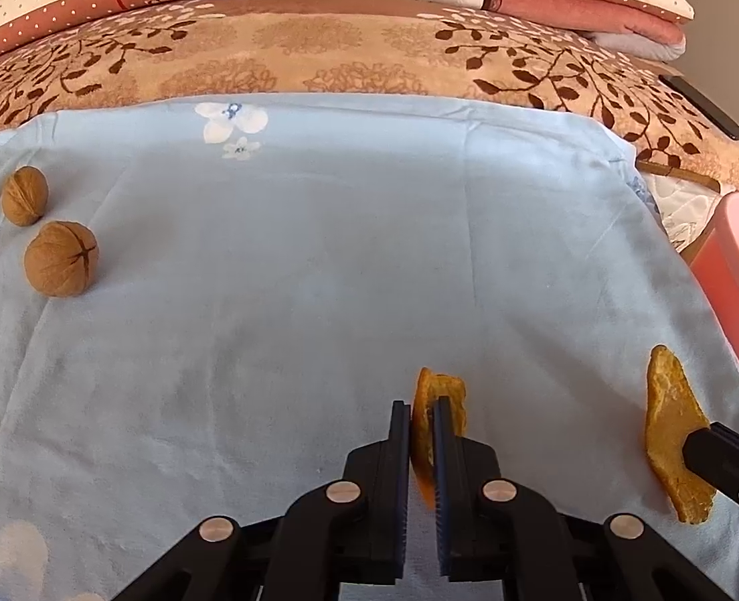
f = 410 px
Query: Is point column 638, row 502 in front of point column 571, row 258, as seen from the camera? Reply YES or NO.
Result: YES
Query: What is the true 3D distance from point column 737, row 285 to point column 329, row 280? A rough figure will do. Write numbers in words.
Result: nine inches
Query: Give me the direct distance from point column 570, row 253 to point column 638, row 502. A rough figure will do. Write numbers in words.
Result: five inches
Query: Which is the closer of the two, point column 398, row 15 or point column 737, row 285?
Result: point column 737, row 285
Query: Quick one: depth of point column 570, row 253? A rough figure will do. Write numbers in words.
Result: eight inches
